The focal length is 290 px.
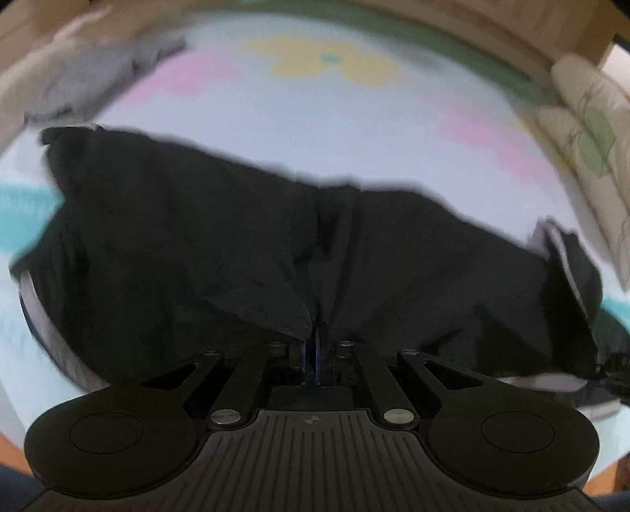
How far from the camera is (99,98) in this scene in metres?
0.321

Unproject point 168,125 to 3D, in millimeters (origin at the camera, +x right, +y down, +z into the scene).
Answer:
(-187, -180, 323)

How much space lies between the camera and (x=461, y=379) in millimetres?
76

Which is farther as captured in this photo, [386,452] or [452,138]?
[452,138]

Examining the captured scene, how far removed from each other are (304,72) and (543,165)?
0.524 m

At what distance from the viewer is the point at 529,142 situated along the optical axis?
0.496 meters

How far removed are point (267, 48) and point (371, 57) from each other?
0.237m

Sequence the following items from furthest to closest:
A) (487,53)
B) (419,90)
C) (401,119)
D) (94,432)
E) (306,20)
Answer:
(487,53) → (306,20) → (419,90) → (401,119) → (94,432)

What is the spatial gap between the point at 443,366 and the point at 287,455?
5.8cm

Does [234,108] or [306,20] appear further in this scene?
[306,20]

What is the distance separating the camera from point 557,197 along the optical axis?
1.323 feet

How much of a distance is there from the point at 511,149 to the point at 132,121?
2.147 feet

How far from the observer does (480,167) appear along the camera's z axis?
0.381 meters

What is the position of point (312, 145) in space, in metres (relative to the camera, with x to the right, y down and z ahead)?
(0.001, -0.141, 0.334)

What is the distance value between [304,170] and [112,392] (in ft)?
0.940

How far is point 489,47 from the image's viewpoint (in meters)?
0.780

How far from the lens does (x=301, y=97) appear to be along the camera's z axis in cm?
39.4

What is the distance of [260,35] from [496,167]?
1.933 ft

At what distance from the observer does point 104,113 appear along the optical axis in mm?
325

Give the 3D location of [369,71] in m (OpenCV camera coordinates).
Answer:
(0.116, -0.385, 0.494)

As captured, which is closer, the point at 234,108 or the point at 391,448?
the point at 391,448

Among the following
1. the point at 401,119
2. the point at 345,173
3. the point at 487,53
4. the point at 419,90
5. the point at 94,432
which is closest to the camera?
the point at 94,432

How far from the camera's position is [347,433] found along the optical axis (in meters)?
0.056
